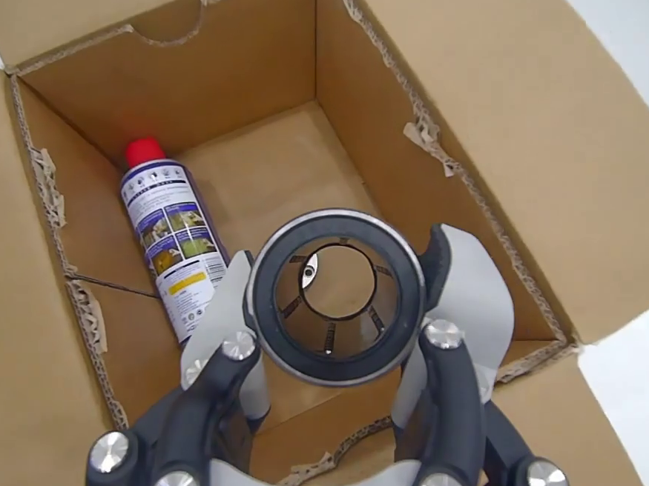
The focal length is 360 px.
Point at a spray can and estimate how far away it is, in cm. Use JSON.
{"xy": [186, 260], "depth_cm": 27.9}
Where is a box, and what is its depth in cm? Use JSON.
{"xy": [404, 72], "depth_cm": 21.7}
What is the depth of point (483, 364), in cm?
9.0
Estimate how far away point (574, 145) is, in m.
0.196
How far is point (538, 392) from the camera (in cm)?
17.4
